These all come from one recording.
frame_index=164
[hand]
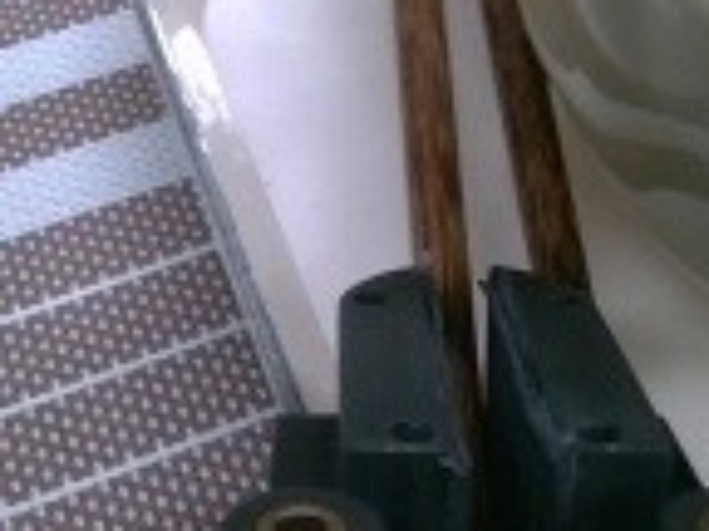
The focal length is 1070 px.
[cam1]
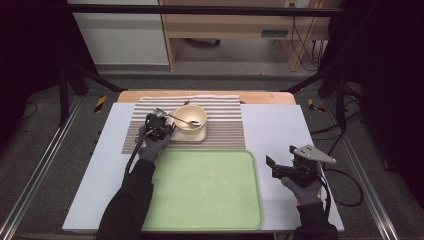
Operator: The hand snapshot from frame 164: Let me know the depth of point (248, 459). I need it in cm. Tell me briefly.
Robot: It's 12.6cm away.
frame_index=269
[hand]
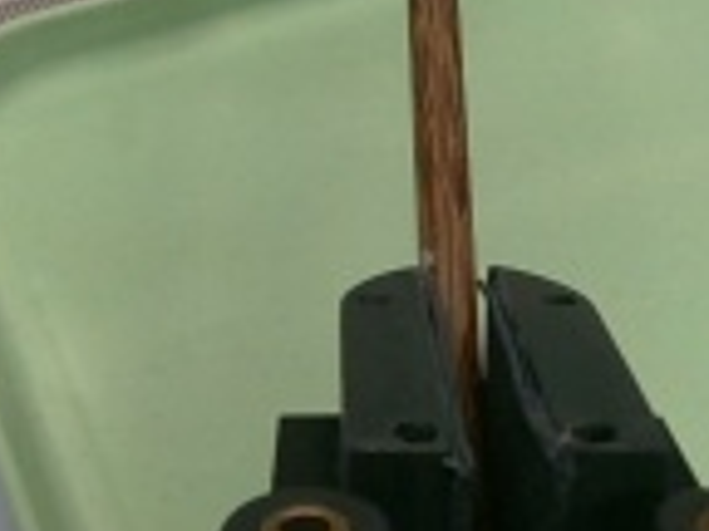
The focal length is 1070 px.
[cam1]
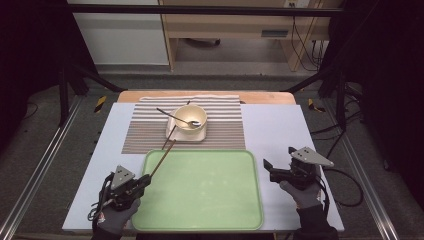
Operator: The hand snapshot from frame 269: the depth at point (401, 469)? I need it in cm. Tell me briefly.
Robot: 7.5cm, roughly.
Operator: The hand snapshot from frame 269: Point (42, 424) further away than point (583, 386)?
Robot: yes
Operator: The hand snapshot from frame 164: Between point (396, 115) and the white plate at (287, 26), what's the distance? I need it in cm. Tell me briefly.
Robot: Close to 2.3cm.
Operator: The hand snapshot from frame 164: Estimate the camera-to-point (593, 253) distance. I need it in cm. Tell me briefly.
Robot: Roughly 13.2cm from the viewpoint.
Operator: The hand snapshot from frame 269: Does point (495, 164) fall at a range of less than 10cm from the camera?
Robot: no
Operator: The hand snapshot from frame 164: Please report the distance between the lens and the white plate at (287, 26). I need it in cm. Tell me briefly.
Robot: Depth: 15.9cm.
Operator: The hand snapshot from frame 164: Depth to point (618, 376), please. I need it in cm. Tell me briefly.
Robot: The camera is 8.2cm from point (618, 376).
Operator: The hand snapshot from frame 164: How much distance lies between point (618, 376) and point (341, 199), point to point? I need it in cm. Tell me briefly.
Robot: I get 6.7cm.
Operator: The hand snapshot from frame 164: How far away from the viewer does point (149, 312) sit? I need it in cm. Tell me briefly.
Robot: It's roughly 13.6cm from the lens.
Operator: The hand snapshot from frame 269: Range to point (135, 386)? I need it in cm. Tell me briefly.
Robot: 17.4cm, roughly.
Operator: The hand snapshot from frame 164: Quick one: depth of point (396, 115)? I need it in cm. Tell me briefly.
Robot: Point (396, 115) sits about 15.0cm away.
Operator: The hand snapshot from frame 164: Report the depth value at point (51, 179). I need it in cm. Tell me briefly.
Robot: About 14.7cm.
